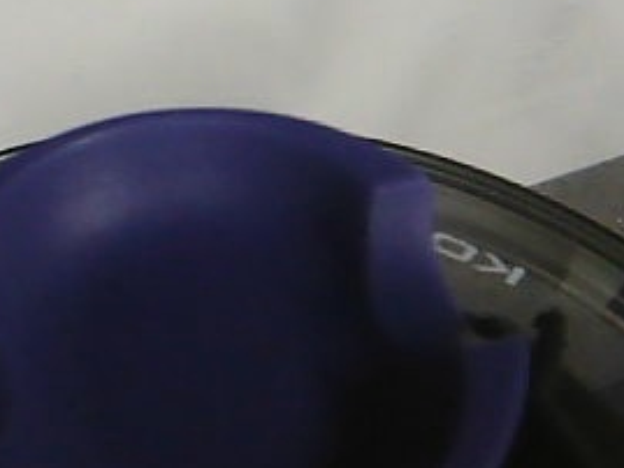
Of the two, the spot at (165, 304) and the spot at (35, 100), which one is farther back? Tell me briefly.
I'd go with the spot at (35, 100).

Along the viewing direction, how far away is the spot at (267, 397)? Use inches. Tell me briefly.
Roughly 4.5 inches.

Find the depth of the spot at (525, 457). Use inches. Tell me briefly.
It's roughly 4.4 inches from the lens.

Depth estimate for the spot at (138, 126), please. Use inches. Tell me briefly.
Roughly 4.9 inches from the viewpoint.

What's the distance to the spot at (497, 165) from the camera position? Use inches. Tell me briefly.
I'd estimate 20.9 inches.

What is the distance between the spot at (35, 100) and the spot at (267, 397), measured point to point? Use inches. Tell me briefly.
approx 10.7 inches

